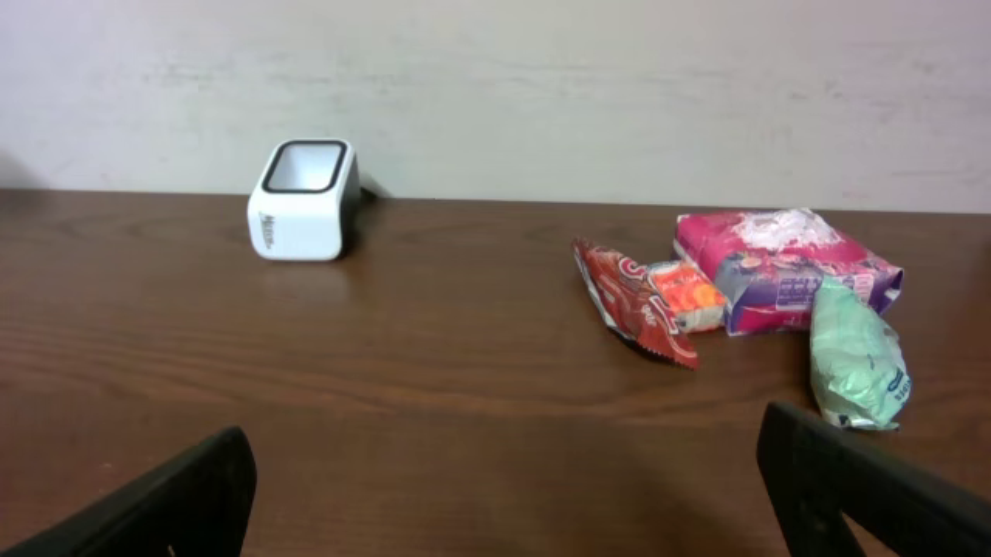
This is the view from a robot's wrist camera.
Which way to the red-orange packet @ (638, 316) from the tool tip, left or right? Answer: right
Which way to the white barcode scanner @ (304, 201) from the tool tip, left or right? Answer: left
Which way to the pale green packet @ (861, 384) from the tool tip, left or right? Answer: right
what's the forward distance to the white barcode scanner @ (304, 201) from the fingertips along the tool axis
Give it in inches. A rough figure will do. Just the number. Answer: 14
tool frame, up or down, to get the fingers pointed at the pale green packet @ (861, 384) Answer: down
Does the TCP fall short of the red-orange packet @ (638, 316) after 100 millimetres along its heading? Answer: Yes
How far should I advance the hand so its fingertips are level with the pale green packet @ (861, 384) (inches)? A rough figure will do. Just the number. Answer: 6
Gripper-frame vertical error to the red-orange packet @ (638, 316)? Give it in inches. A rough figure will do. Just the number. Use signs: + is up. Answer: -4
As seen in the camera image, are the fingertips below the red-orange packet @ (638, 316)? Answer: Yes
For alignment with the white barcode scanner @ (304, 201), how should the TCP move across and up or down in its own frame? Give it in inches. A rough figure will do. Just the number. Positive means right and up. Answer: [-7, -2]
